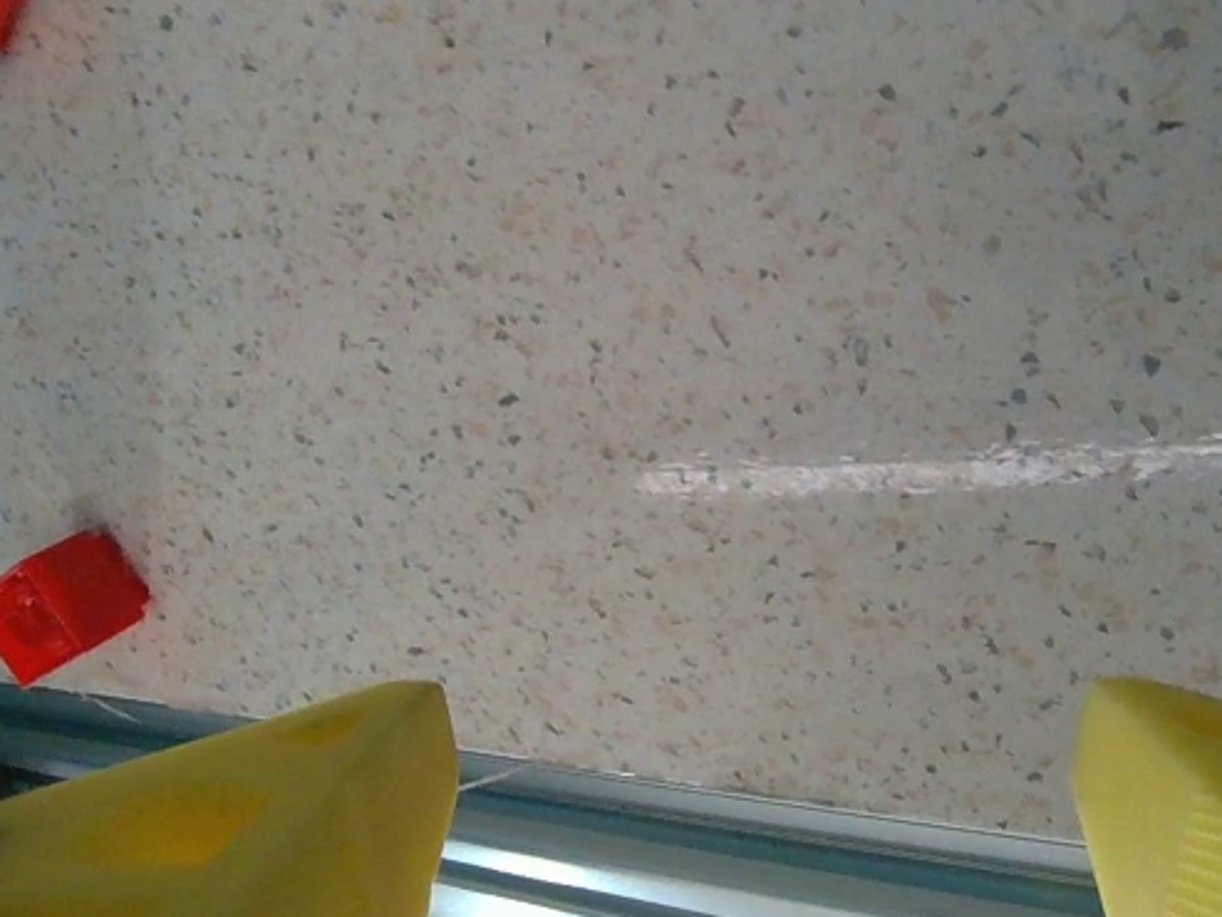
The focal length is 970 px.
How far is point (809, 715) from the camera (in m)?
0.201
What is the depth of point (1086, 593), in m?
0.166
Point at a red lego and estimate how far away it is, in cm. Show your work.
Location: (75, 593)
Edges: (32, 555), (88, 651)
Size in pixels = √((88 − 32)² + (651 − 555)²) = 111 px
Real size ≈ 3.2 cm
Depth = focal length × real size / size in pixels = 970 × 3.2 / 111 = 28.0 cm
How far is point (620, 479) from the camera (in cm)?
20.0
